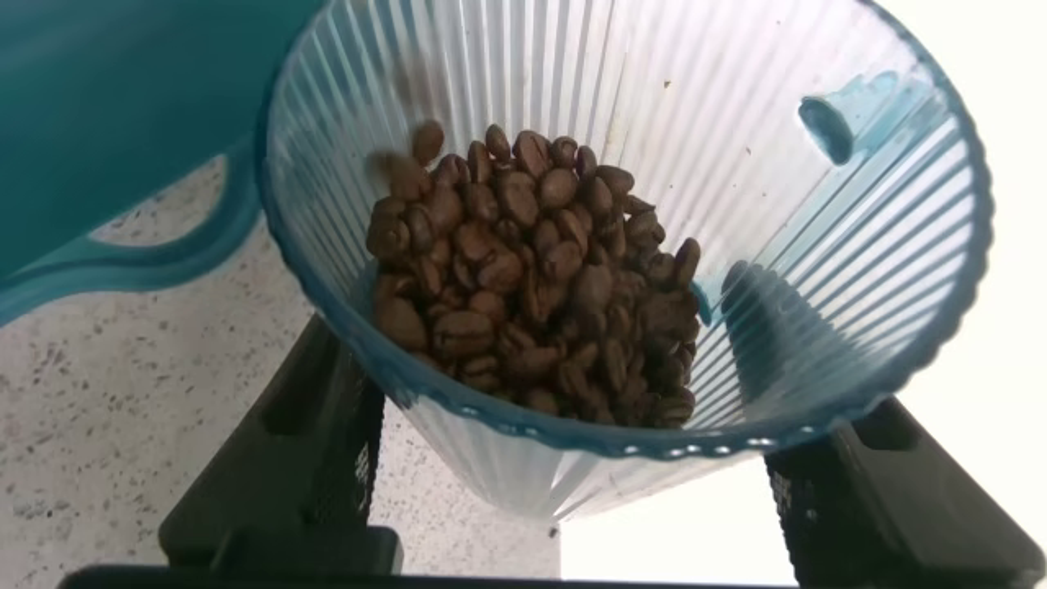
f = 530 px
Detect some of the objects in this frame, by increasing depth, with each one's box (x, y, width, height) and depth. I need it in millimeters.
- brown coffee bean: [375, 298, 52, 54], 105 mm
- brown coffee bean: [524, 388, 35, 29], 108 mm
- brown coffee bean: [432, 311, 62, 47], 108 mm
- brown coffee bean: [504, 347, 57, 36], 109 mm
- brown coffee bean: [468, 290, 39, 36], 112 mm
- brown coffee bean: [476, 250, 48, 44], 113 mm
- brown coffee bean: [573, 265, 40, 46], 117 mm
- brown coffee bean: [541, 242, 41, 41], 117 mm
- brown coffee bean: [532, 219, 29, 36], 119 mm
- brown coffee bean: [553, 209, 36, 48], 121 mm
- brown coffee bean: [538, 169, 39, 40], 123 mm
- brown coffee bean: [512, 131, 38, 49], 125 mm
- brown coffee bean: [412, 119, 33, 46], 126 mm
- brown coffee bean: [582, 178, 31, 41], 128 mm
- brown coffee bean: [550, 136, 27, 34], 129 mm

